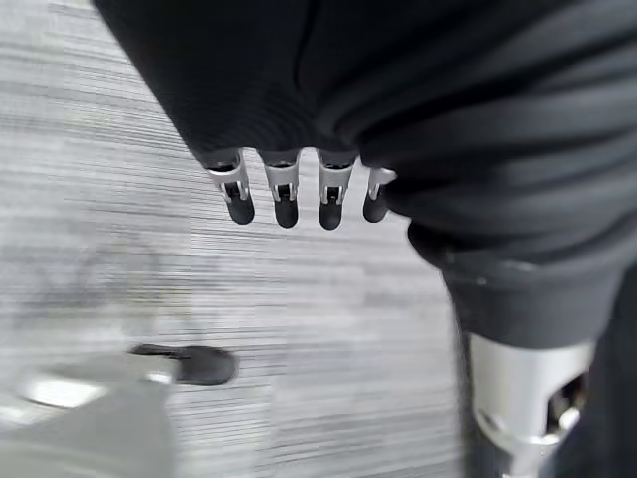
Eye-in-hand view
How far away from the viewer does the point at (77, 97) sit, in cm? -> roughly 60.0 cm
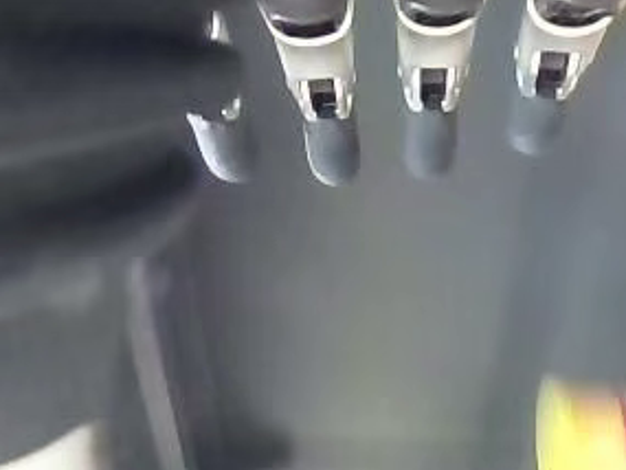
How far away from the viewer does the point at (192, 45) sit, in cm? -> roughly 5.3 cm
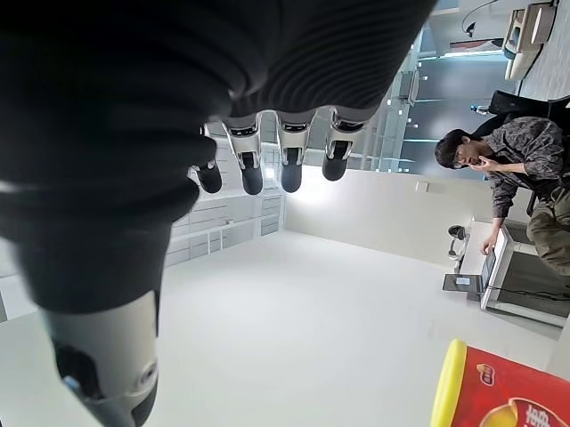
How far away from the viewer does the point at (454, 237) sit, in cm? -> roughly 211.0 cm
